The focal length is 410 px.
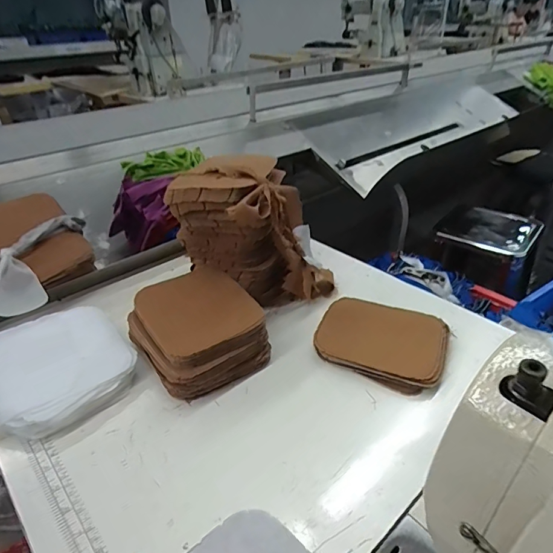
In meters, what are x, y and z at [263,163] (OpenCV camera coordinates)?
(-0.019, -0.163, 0.589)

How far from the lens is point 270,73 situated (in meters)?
2.198

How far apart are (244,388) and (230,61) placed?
2125 millimetres

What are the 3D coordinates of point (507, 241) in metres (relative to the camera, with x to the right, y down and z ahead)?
(0.757, -0.114, 1.341)

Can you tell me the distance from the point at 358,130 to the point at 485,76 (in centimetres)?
125.7

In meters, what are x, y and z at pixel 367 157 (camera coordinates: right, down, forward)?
(0.284, -0.369, 1.273)

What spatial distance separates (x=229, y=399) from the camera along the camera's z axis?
44.2 cm

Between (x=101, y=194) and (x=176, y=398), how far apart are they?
1.885ft

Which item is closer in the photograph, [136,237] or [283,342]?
[283,342]

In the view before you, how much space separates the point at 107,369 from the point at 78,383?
0.031 metres

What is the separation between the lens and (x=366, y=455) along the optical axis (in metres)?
0.385

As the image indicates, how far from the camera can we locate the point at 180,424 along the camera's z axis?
1.349 feet

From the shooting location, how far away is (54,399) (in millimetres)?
410

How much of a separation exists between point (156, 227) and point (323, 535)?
0.543 metres

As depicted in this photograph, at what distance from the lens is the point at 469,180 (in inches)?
70.75

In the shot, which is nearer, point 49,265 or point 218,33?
point 49,265

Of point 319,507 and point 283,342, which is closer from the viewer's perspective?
point 319,507

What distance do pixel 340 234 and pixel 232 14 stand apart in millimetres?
1289

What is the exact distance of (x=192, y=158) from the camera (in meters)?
0.786

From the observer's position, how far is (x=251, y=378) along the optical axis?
465 millimetres

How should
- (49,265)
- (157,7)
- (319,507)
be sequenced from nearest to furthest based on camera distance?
1. (319,507)
2. (49,265)
3. (157,7)

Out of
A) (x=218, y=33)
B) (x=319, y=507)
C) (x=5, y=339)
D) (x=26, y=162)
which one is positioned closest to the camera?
(x=319, y=507)

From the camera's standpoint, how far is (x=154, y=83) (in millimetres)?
1937
